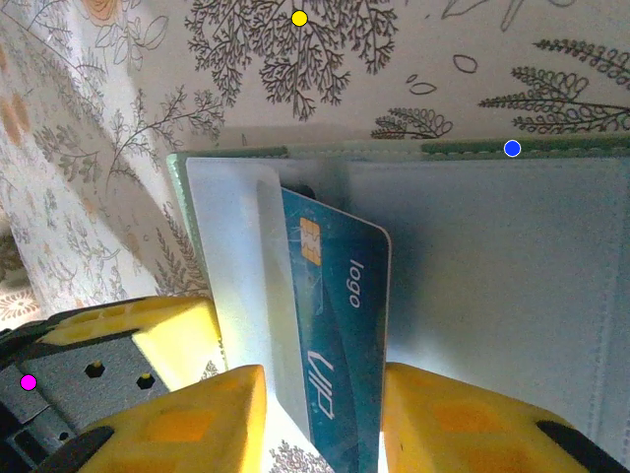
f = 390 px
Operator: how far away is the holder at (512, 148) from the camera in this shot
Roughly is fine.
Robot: 77mm
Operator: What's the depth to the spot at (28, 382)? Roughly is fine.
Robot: 128mm
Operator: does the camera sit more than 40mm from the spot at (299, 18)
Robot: yes
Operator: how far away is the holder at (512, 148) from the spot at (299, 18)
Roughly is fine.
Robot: 64mm
